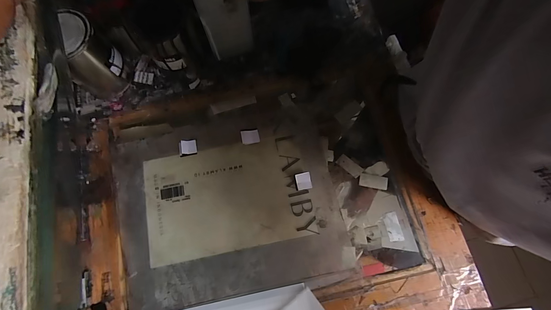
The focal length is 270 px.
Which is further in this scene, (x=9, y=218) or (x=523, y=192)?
(x=523, y=192)

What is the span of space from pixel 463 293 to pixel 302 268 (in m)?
0.30

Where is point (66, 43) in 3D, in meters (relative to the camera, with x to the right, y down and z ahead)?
(-0.376, -0.200, 0.480)

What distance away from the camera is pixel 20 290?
128 mm

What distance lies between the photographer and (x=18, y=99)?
15.2 cm

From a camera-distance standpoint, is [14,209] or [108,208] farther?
[108,208]

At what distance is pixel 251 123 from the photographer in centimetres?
58.2

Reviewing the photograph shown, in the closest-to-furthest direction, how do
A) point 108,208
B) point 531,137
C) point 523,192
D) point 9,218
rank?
point 9,218 < point 531,137 < point 523,192 < point 108,208

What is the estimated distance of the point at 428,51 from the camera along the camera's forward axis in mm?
364

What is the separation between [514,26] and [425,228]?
401mm

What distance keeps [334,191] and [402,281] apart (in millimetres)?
202

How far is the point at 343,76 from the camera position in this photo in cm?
61.5

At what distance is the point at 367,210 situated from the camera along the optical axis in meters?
0.53

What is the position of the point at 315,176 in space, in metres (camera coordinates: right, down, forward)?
(0.081, 0.045, 0.547)

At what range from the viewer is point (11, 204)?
136mm

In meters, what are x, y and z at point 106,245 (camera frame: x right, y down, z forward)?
(-0.333, 0.179, 0.527)

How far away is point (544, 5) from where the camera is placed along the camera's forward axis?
19.3 centimetres

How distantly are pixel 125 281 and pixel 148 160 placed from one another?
0.776ft

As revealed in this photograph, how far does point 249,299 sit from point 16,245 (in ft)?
1.40

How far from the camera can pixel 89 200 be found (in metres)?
0.55

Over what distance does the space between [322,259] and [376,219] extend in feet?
0.44

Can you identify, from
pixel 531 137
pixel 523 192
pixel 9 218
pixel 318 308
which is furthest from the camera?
pixel 318 308
